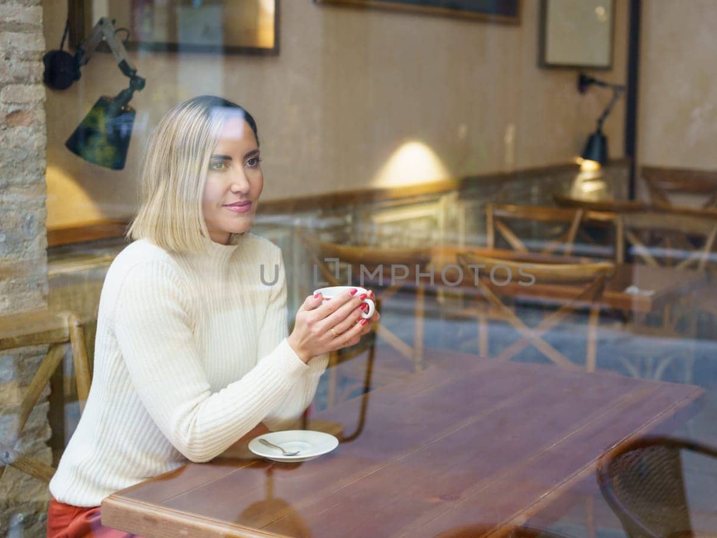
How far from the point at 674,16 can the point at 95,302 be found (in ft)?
8.27

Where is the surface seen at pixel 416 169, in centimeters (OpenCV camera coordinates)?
(23, -39, 407)

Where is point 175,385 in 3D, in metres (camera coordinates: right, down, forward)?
(-0.28, 0.18, 1.60)

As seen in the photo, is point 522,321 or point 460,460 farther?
point 522,321

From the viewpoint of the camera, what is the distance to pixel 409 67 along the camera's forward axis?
3953 millimetres

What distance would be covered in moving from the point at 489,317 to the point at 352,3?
4.14ft

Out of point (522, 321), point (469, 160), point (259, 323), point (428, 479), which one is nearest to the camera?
point (428, 479)

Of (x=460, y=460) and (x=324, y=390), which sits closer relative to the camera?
(x=460, y=460)

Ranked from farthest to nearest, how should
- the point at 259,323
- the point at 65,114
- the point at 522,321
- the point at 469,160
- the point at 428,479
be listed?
the point at 469,160
the point at 522,321
the point at 65,114
the point at 259,323
the point at 428,479

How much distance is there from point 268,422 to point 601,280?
1.51m

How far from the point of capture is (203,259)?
1.75 metres

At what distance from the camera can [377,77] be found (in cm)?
383

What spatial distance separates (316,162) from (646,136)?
4.34ft

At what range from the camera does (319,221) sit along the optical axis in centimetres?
359

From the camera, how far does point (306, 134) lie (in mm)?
3512

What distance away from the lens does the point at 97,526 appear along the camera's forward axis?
5.61 ft

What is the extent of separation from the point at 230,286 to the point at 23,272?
2.42ft

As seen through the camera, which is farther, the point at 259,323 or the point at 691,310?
the point at 691,310

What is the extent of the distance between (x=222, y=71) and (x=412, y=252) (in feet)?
2.79

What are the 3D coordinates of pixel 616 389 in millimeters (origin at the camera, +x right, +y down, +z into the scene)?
(495, 231, 1991)

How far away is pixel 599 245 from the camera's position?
4067 mm

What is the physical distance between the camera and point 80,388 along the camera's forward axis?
2071mm

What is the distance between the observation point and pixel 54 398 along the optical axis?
7.56 feet
